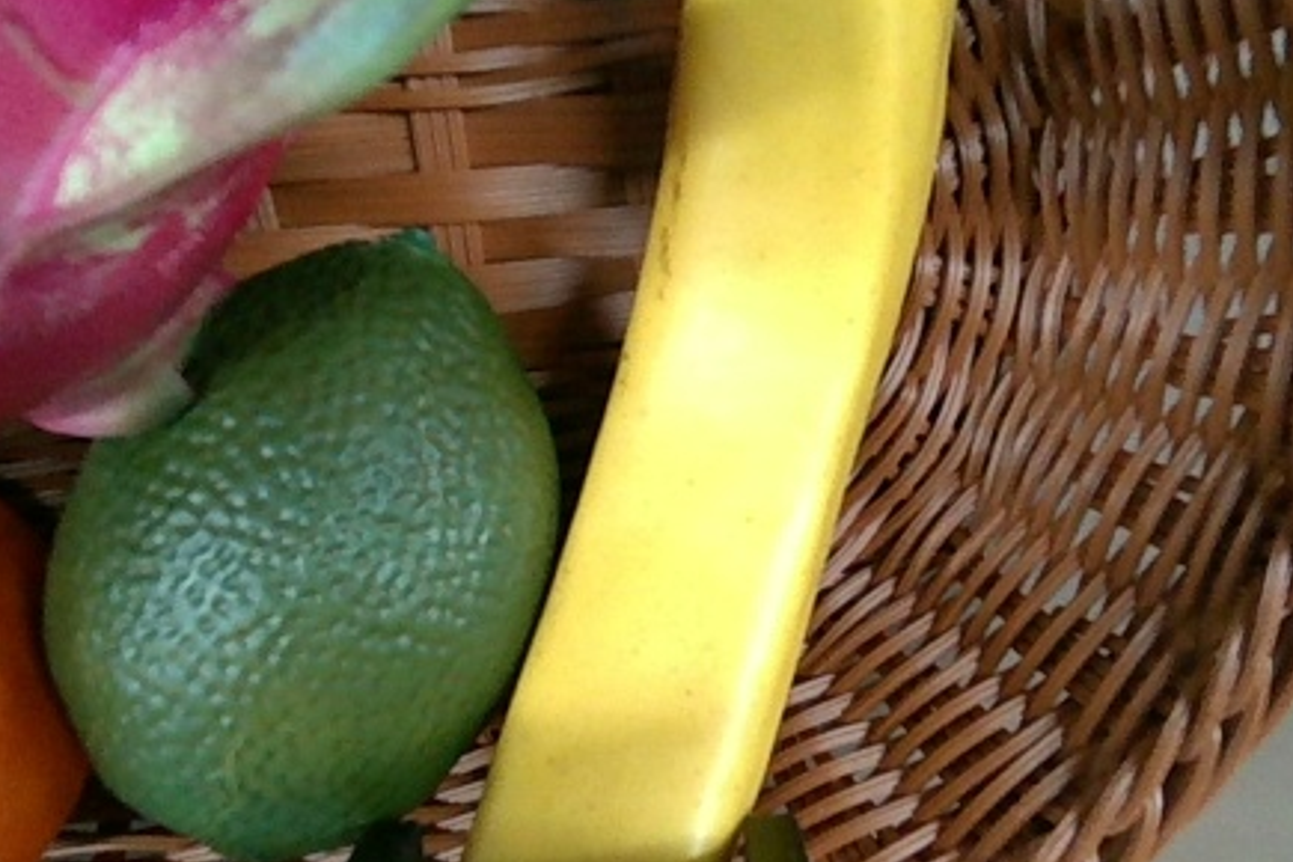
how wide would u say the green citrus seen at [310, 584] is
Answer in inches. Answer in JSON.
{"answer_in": 3.0}
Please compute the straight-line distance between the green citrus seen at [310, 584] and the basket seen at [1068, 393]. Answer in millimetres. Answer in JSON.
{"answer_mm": 117}
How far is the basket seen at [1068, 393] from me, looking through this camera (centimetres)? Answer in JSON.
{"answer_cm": 18.1}
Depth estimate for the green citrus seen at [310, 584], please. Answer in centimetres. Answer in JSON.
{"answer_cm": 13.6}
